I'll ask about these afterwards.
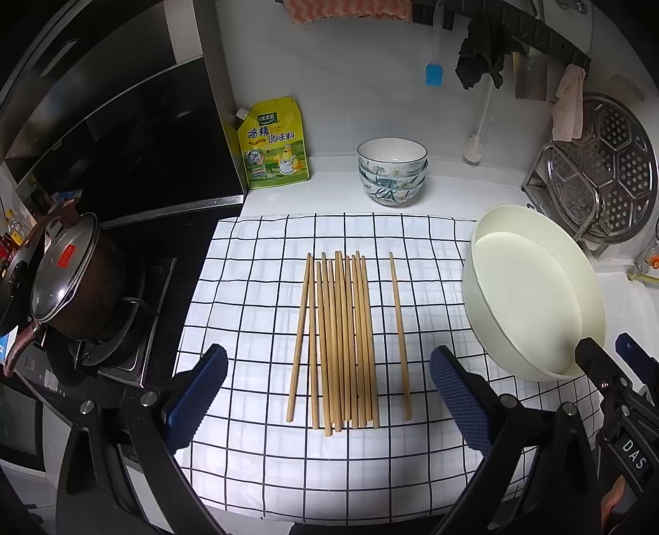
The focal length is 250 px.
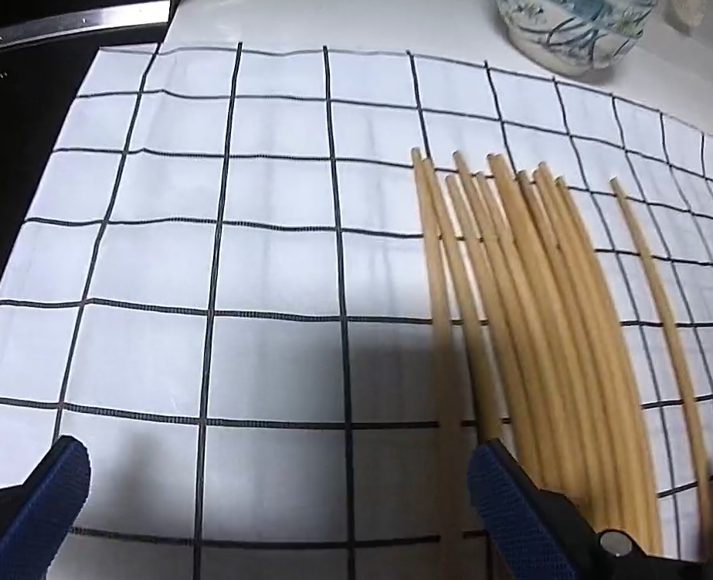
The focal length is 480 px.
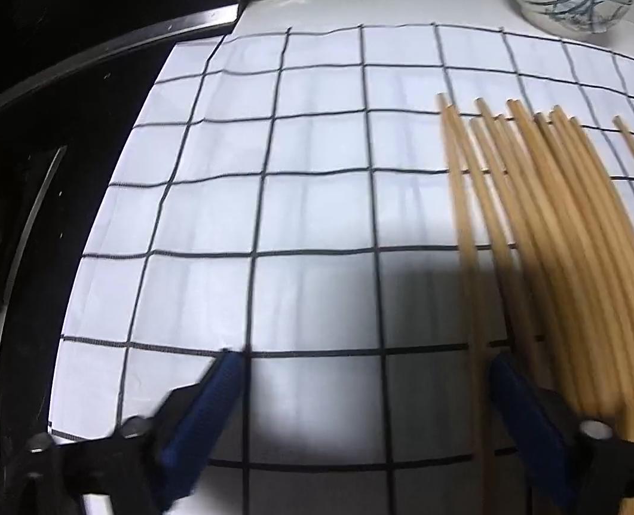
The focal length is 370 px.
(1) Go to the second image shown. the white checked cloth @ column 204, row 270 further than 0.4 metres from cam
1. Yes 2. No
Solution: 2. No
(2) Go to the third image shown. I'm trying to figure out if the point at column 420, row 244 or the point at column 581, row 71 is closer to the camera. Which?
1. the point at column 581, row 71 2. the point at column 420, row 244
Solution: 2. the point at column 420, row 244
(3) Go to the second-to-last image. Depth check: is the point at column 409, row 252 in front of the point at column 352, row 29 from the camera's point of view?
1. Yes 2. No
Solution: 1. Yes
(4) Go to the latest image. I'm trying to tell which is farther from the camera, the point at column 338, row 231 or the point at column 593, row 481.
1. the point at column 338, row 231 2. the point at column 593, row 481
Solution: 1. the point at column 338, row 231
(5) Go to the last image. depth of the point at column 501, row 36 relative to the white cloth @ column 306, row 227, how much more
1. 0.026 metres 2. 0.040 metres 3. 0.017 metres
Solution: 2. 0.040 metres
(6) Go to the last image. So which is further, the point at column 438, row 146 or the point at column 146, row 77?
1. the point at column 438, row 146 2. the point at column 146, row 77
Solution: 2. the point at column 146, row 77
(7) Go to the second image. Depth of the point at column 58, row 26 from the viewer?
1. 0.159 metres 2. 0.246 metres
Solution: 2. 0.246 metres
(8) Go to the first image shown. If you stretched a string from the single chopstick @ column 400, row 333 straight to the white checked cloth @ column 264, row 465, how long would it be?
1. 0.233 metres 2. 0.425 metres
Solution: 1. 0.233 metres
